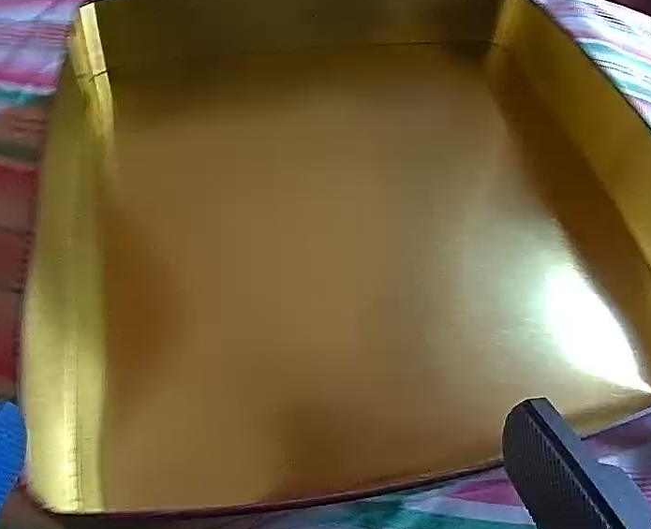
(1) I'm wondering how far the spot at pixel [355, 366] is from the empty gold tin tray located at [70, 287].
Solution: 0.115 meters
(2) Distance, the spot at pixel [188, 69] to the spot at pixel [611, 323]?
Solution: 0.262 meters
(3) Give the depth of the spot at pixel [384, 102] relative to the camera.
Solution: 0.312 meters
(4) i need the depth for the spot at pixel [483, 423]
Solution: 0.207 meters
